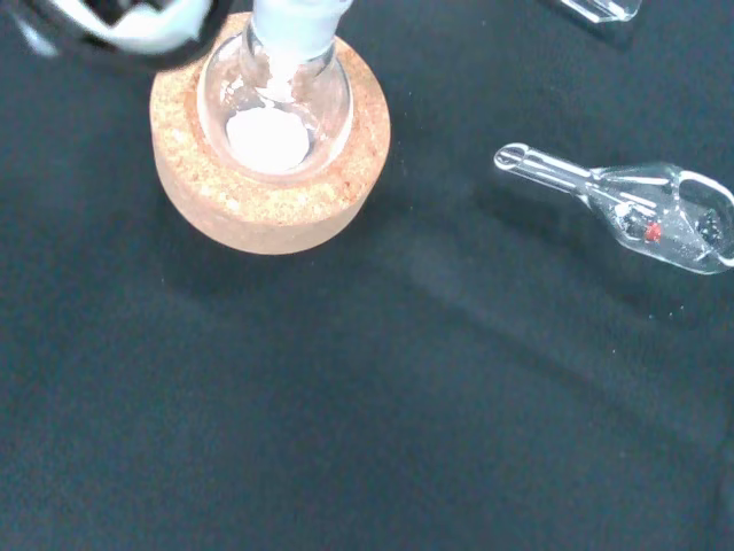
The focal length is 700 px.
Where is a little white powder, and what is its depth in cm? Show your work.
Location: (272, 133)
Opposite edges: (228, 140), (309, 140)
Apparent size = 309 - 228 = 81 px
Real size ≈ 2.5 cm
Distance = focal length × real size / apparent size = 700 × 2.5 / 81 = 21.6 cm
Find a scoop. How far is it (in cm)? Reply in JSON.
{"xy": [632, 208], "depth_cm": 27.1}
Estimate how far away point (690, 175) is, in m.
0.272
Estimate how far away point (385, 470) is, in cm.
23.3
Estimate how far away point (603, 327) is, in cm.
27.1
